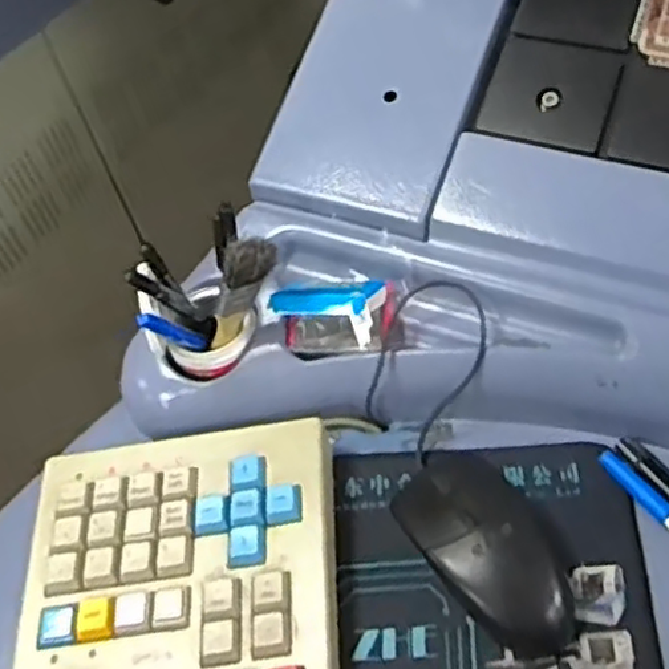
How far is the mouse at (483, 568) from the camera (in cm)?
44.0
